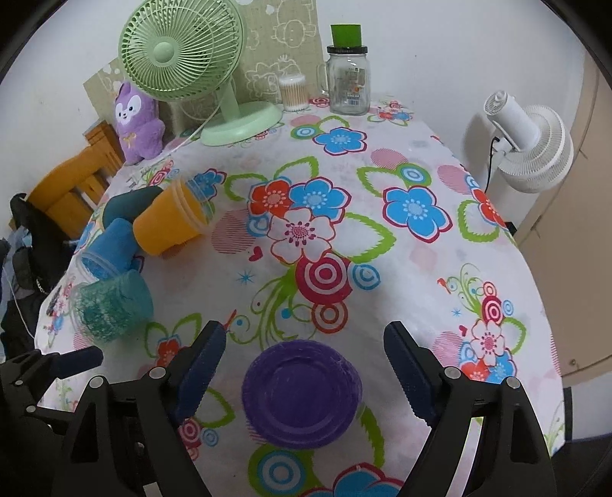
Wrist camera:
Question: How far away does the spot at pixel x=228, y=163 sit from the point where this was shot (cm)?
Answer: 33.4 cm

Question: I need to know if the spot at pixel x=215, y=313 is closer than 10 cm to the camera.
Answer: No

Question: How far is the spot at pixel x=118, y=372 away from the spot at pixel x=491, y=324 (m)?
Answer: 0.378 m

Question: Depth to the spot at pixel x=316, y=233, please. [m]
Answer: 0.235 m

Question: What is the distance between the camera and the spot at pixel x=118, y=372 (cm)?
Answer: 17.5 cm

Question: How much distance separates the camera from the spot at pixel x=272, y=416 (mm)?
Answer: 86 mm

